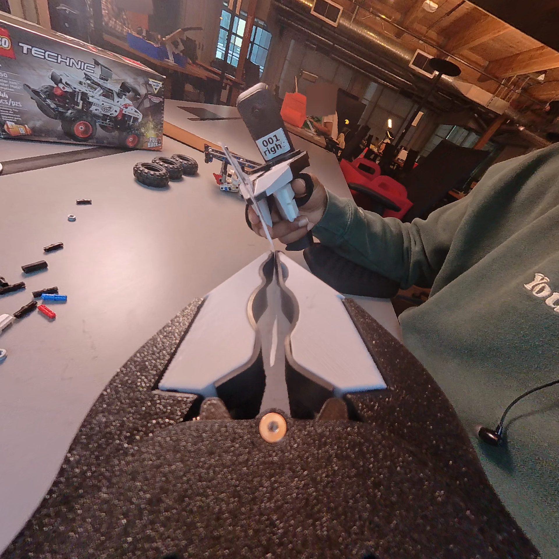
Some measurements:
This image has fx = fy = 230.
* **depth to the spot at pixel <73, 395>:** 6.3 inches
* **the spot at pixel <292, 102> camera distance:** 107.0 inches
* **the spot at pixel <45, 199> camera range:** 11.4 inches
